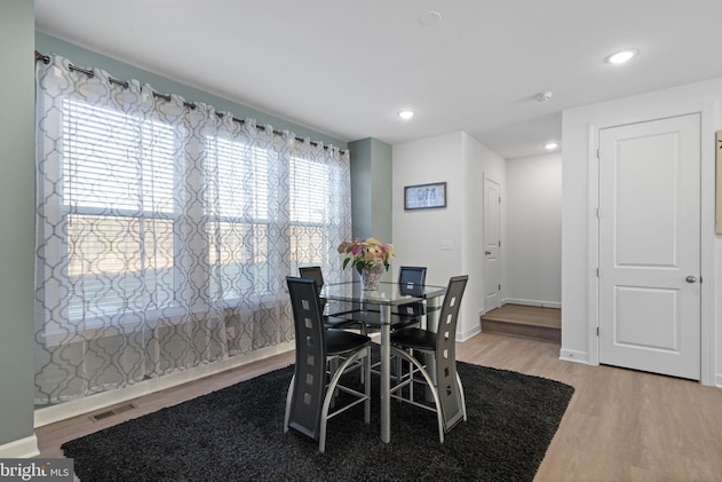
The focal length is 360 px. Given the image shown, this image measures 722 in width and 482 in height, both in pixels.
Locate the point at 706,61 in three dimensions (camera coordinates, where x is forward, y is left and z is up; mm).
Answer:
(2651, -2576, 1340)

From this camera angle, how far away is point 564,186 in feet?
11.9

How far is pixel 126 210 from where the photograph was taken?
2.60 meters

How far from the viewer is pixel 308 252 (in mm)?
4089

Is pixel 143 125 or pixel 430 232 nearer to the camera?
pixel 143 125

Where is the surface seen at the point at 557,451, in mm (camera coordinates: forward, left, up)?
(2003, -1105, -1182)

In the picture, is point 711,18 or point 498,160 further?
point 498,160

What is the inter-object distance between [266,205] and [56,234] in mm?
1694

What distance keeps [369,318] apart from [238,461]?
45.9 inches

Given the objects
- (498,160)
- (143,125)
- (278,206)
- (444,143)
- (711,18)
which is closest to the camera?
(711,18)

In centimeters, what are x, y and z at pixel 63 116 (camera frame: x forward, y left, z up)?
(232, 195, 82)

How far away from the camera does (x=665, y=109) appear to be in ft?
10.2

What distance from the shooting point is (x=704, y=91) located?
296cm

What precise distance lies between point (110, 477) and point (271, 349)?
205cm

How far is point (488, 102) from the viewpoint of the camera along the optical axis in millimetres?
3459

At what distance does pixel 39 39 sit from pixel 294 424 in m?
2.94

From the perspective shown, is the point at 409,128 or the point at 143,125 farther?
the point at 409,128

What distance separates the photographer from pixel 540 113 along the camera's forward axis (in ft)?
12.3

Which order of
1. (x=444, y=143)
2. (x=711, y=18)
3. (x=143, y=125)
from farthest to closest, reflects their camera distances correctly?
(x=444, y=143) → (x=143, y=125) → (x=711, y=18)

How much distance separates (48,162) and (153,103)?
0.86 m

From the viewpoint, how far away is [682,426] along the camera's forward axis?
7.46 feet

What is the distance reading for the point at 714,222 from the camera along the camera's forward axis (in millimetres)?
2905

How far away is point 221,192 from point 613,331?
3.87 m
